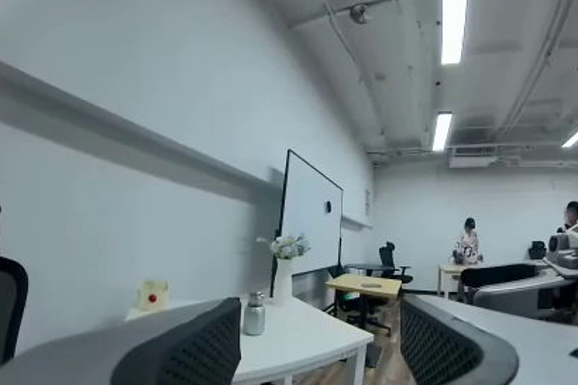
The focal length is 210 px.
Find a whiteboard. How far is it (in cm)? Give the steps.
Location: (313, 209)
Edges: (308, 271), (312, 166)
Size in the image = sqrt((312 - 308)^2 + (271 - 166)^2) = 105 px
True size: about 92.3 cm
Depth = focal length * true size / size in the image = 210 * 92.3 / 105 = 184.6 cm
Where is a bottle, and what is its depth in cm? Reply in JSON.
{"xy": [251, 312], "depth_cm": 64.3}
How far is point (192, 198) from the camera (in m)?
1.130
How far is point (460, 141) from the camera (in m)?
4.487
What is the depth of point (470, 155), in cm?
418.4
